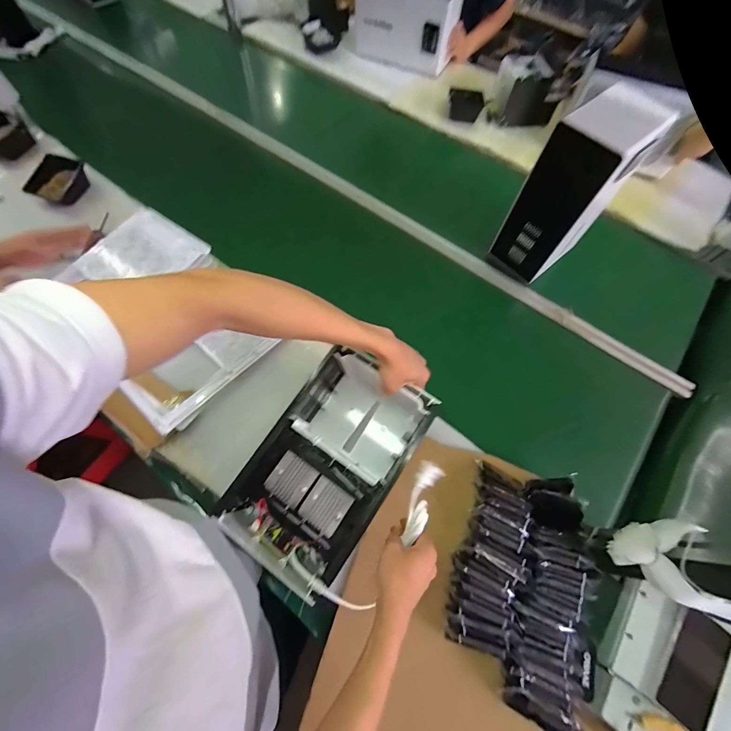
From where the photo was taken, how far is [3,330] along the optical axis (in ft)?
0.633

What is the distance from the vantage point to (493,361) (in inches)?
41.12

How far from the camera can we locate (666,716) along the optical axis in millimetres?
516

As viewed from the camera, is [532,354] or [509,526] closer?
[509,526]

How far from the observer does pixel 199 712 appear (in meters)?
0.211

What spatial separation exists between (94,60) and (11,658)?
6.685 ft

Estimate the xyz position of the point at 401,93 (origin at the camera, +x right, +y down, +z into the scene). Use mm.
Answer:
(152, -1132, 1397)

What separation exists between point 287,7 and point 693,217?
68.19 inches

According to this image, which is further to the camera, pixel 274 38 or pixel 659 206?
pixel 274 38

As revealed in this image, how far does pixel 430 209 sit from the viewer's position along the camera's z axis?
138.9 cm

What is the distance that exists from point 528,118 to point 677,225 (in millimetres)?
593

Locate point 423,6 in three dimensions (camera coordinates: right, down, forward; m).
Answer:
(0.202, -1.237, 1.156)

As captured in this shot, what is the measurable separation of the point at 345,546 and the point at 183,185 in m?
1.600

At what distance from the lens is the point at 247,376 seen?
76.3cm

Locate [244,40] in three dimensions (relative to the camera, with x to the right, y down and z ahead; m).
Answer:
(-0.519, -1.390, 1.434)

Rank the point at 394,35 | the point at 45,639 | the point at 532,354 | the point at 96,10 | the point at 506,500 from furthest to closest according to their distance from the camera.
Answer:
the point at 96,10, the point at 394,35, the point at 532,354, the point at 506,500, the point at 45,639

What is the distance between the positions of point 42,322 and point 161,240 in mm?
628

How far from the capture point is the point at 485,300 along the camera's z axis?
999 millimetres

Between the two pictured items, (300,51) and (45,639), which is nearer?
(45,639)

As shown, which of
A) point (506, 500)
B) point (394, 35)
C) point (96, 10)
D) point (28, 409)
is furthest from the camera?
point (96, 10)

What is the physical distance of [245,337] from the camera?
2.454 feet

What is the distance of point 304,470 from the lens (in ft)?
1.837

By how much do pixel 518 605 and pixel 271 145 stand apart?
135.7cm
